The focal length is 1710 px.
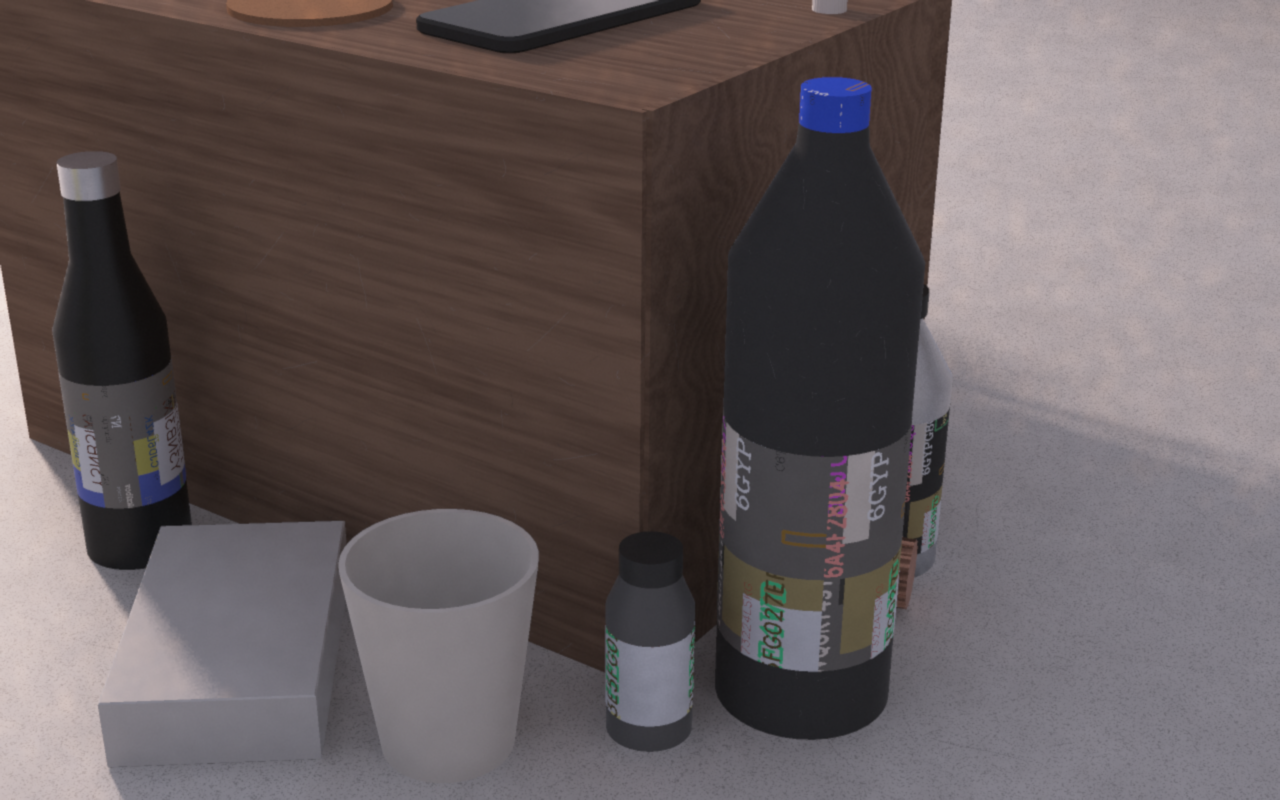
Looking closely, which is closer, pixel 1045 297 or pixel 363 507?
pixel 363 507

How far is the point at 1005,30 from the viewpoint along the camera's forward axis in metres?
2.11

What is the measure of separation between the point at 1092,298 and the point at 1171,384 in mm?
157

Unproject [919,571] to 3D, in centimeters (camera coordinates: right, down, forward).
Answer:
(15.7, 9.7, 96.4)

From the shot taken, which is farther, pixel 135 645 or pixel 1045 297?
pixel 1045 297

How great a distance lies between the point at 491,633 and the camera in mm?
758

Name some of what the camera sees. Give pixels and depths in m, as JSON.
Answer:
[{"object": "bottle", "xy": [816, 431], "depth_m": 0.756}]

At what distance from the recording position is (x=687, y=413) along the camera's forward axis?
83.3 centimetres

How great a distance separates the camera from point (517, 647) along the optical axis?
78.1cm

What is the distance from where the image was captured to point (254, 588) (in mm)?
880

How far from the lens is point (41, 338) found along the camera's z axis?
106.1 centimetres

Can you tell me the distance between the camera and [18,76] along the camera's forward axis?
97.8 cm

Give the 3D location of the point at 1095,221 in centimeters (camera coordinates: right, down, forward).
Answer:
(39.8, -15.6, 149.4)

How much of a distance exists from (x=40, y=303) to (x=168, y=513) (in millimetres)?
181

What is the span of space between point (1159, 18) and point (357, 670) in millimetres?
1649

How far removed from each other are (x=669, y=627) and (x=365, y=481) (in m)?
0.22

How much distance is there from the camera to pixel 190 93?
2.951 ft
